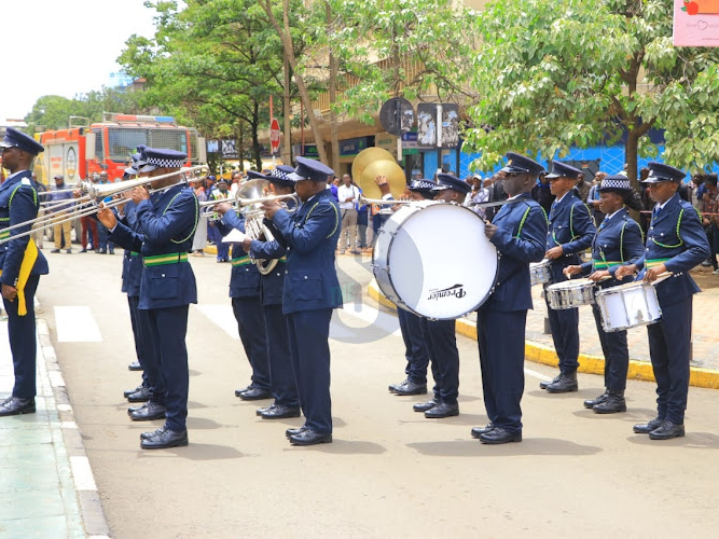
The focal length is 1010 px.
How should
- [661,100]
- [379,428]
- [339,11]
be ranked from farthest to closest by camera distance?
[339,11] → [661,100] → [379,428]

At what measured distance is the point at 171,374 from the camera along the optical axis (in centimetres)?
713

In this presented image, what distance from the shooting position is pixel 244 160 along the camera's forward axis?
50.1 m

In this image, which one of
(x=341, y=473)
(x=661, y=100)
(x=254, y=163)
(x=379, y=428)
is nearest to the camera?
(x=341, y=473)

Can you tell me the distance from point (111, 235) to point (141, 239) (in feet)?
0.81

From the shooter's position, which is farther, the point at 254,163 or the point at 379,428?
the point at 254,163

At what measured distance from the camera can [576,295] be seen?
766 cm

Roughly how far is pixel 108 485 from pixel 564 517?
2772 mm

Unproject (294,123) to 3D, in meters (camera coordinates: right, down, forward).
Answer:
(-2.68, -6.06, 42.05)

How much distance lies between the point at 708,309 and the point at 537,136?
5245mm

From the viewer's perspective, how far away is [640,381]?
10.0 metres

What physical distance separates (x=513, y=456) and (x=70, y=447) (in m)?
2.99

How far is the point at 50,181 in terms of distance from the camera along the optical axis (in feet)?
103

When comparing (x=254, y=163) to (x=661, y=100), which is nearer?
(x=661, y=100)

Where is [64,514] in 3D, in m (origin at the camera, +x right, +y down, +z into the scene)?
(-1.56, 1.30, 5.38)

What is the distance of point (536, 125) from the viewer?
18038 millimetres

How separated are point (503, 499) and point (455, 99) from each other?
22.8 meters

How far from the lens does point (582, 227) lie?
9.05m

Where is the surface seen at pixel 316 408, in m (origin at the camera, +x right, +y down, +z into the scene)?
(-0.31, 0.98, 7.19)

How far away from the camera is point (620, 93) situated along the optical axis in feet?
60.4

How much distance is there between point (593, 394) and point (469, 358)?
2123 mm

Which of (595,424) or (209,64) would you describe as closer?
(595,424)

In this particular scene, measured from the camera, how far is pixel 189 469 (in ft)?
21.7
